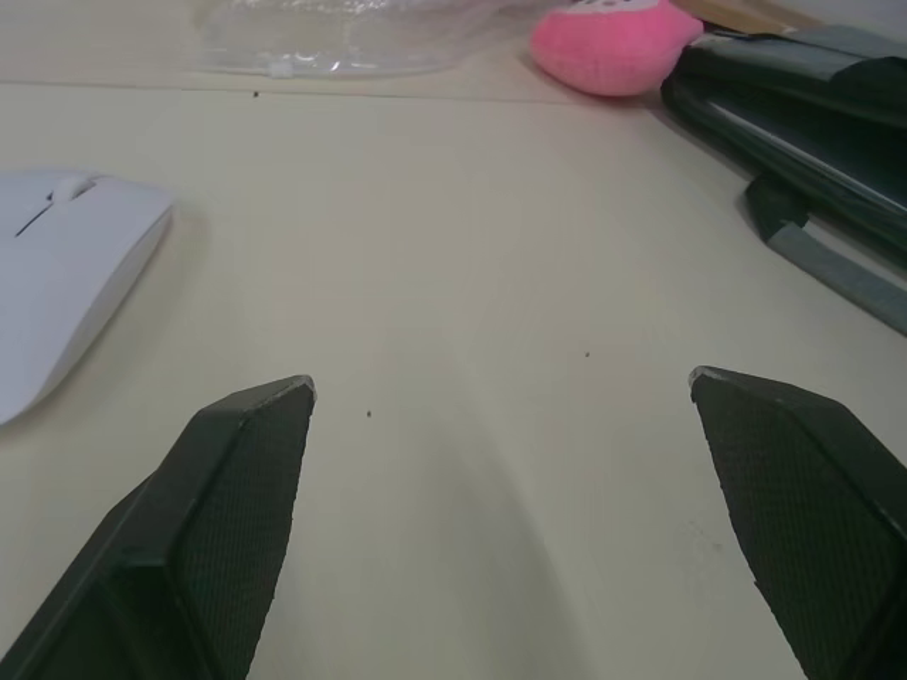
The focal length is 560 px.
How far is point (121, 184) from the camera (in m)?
0.197
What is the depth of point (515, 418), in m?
0.166
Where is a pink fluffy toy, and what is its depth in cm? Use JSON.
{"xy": [612, 48], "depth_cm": 33.5}
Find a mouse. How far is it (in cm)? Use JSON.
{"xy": [80, 233], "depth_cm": 17.5}
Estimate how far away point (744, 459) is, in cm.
8.4
